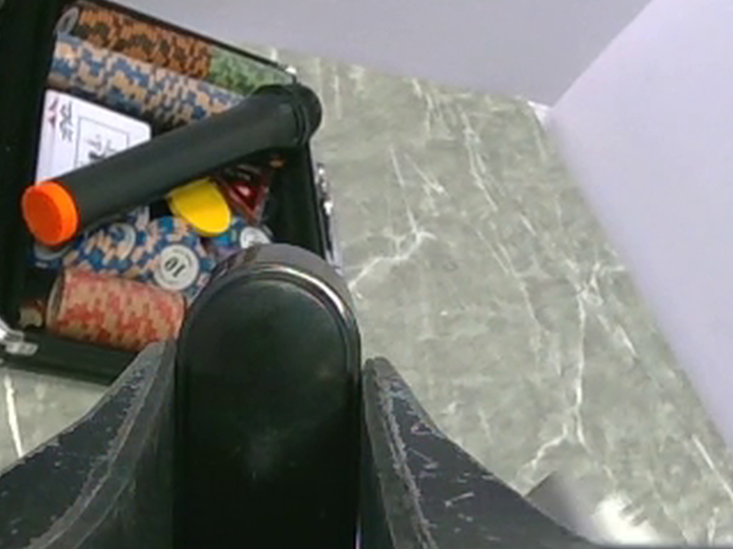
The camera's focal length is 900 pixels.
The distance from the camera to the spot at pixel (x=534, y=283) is 0.77 m.
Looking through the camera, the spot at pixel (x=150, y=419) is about 0.11 m away.
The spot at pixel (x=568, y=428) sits 0.68 m from the camera.
